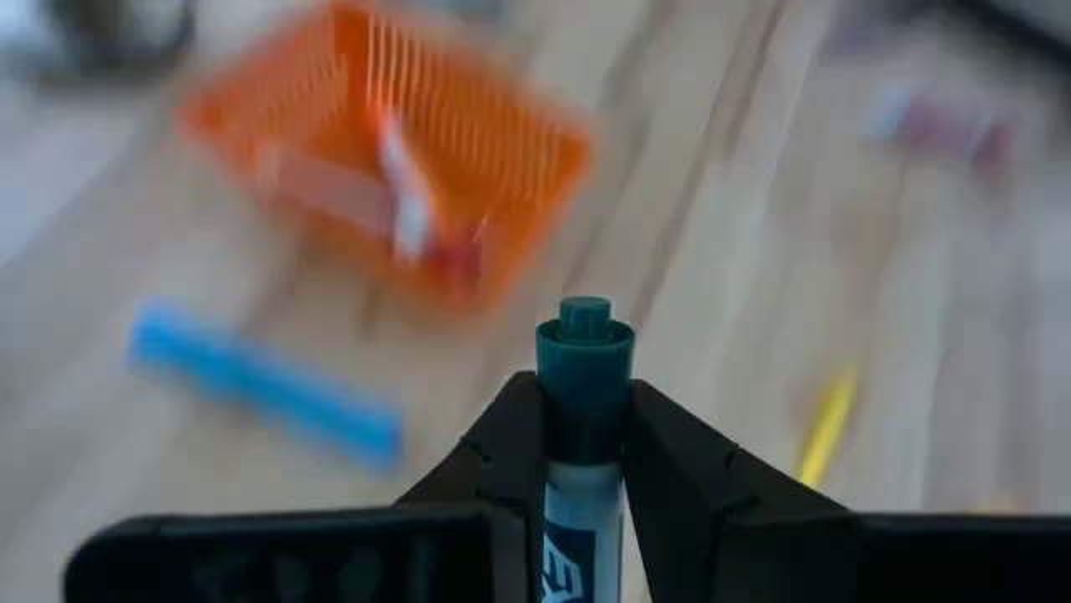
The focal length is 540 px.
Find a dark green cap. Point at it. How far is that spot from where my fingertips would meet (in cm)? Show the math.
Where the fingertips would meet: pixel (590, 401), depth ≈ 11.0 cm
Dark green cap: pixel (586, 342), depth ≈ 9.0 cm
Forward = object depth - fingertip depth = 9.0 - 11.0 = -2.0 cm
Right of the fingertips ≈ -0.2 cm
Down from the fingertips ≈ -1.3 cm
Straight-line distance = sqrt(forward^2 + right^2 + down^2) = sqrt((-2.0)^2 + (-0.2)^2 + (-1.3)^2) = 2.4 cm
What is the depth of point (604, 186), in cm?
31.9
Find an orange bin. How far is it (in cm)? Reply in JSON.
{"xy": [355, 61], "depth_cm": 28.1}
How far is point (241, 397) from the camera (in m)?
0.23
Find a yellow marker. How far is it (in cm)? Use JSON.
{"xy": [839, 402], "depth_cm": 29.2}
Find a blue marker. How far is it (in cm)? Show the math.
Location: (236, 369)
Edge pixels: (136, 325), (401, 443)
Size in pixels = sqrt((401 - 136)^2 + (443 - 325)^2) = 290 px
Physical size ≈ 11.6 cm
Distance from the camera = focal length * physical size / size in pixels = 540 * 11.6 / 290 = 21.6 cm
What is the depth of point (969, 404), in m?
0.32
